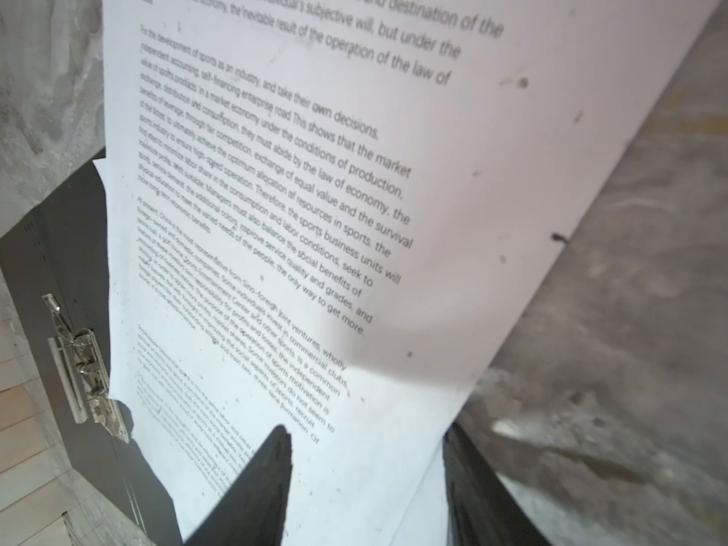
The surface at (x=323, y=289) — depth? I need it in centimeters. 10.9
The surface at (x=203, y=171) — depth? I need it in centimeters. 13.0
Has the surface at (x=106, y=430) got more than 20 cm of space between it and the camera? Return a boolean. true
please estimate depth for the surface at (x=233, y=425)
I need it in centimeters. 16.2
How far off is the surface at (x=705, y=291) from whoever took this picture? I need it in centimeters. 5.8
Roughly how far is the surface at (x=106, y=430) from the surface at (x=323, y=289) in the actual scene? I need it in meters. 0.341
